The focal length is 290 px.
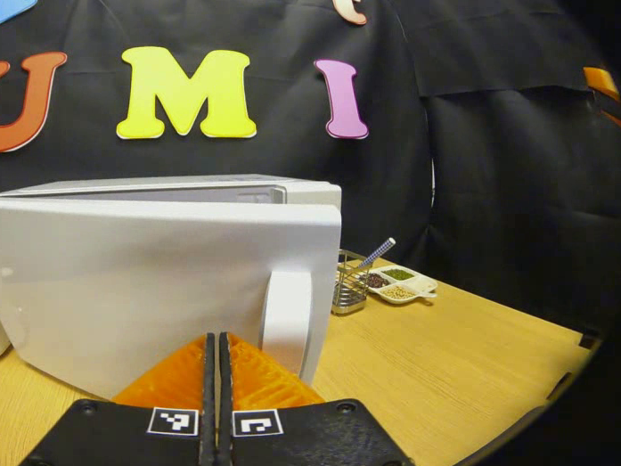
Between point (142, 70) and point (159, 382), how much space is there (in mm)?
698

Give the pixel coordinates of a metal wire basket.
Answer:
[350, 288]

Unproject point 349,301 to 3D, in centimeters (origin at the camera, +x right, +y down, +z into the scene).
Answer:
(7.0, 12.9, 46.6)

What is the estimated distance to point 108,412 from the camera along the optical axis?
0.054m

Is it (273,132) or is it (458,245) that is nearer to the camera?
(273,132)

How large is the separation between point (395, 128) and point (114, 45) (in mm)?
897

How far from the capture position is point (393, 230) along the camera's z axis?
954 mm

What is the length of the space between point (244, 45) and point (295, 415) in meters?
0.830

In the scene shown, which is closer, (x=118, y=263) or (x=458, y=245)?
(x=118, y=263)

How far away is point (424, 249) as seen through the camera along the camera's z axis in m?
1.086

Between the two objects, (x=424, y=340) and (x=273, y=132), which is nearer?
(x=424, y=340)

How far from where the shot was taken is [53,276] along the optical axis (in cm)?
13.1

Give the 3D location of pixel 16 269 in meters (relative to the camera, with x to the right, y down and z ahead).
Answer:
(-0.212, 0.040, 0.125)

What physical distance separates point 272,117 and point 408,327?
2.009 feet

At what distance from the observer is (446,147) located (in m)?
0.983

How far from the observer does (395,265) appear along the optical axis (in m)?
0.658

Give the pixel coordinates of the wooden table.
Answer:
(462, 367)

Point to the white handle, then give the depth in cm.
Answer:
(288,318), 12.8 cm

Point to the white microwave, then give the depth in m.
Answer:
(141, 277), 0.138 m

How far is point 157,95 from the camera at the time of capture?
502 mm

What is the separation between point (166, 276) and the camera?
139 mm
